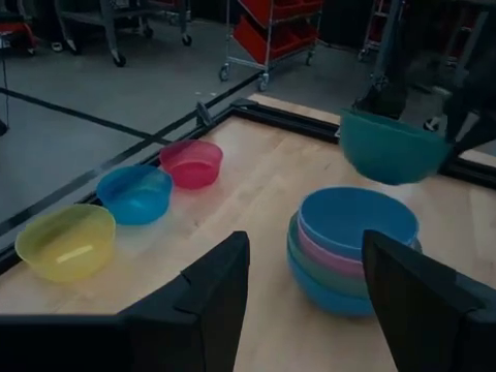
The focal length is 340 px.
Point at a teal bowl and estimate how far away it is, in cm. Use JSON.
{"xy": [396, 153], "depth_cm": 36.9}
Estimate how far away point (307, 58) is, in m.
4.196
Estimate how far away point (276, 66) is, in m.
3.831
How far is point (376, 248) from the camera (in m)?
0.092
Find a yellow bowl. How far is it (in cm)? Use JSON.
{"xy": [63, 246], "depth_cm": 47.4}
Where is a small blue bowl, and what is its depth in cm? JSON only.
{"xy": [337, 304], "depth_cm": 38.0}
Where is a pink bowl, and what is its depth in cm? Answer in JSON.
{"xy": [348, 267], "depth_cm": 35.9}
